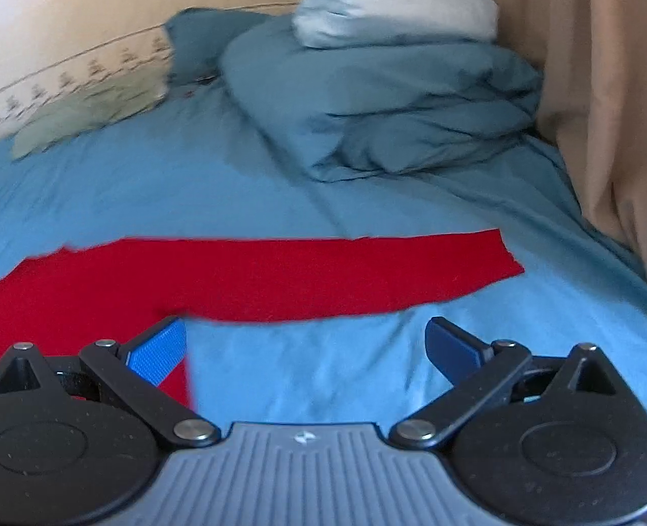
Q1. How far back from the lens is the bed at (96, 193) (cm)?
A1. 70.9 centimeters

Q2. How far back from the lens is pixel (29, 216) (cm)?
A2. 68.2 centimeters

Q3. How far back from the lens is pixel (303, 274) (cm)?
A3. 43.3 centimeters

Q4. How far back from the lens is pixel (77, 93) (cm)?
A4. 115.0 centimeters

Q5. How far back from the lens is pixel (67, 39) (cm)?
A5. 113.2 centimeters

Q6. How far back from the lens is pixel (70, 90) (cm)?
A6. 125.0 centimeters

